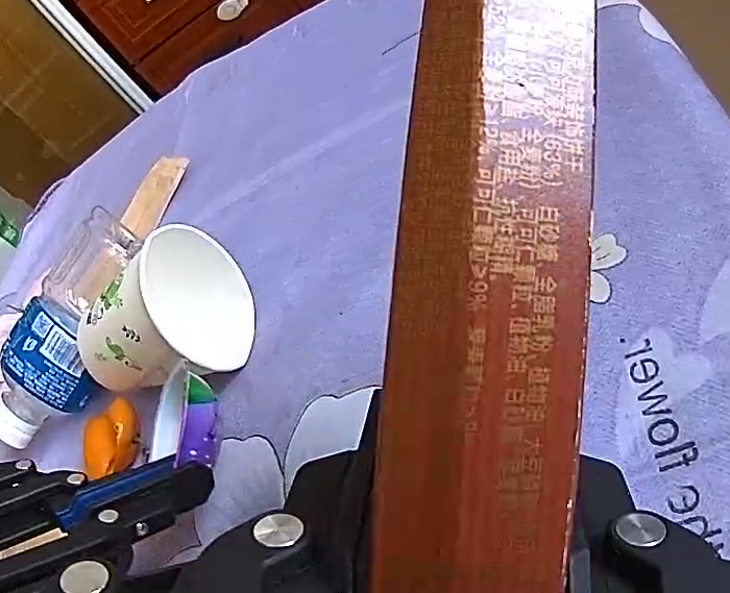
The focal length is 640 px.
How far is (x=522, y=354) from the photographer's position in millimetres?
66

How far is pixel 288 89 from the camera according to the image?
1.445 ft

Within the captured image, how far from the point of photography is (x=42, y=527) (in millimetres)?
205

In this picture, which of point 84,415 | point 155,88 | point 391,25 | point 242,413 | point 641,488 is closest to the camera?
point 641,488

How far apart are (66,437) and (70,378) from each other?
0.050m

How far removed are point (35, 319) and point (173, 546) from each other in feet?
0.517

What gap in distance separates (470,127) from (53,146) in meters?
1.274

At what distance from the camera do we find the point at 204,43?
1.379 metres

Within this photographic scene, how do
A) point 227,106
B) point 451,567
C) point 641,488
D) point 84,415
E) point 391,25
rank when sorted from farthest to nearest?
point 227,106
point 391,25
point 84,415
point 641,488
point 451,567

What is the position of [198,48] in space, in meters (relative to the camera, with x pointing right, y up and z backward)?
(-0.404, 0.568, -1.387)

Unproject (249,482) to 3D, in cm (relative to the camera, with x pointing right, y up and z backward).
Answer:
(-5.2, -8.1, -26.8)

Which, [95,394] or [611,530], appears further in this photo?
[95,394]

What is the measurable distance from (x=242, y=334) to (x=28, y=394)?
0.478 feet

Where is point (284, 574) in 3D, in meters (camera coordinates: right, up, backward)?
(-0.011, -0.036, -0.077)

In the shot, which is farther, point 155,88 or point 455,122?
point 155,88

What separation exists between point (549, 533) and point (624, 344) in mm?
159

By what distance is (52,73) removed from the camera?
3.969 feet

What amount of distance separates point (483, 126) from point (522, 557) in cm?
4.8

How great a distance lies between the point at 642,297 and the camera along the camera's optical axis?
0.694 feet

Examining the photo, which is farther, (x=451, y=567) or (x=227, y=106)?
(x=227, y=106)

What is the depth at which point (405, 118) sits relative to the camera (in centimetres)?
34.7

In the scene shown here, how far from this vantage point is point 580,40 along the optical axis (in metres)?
0.069

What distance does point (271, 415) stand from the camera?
283 millimetres
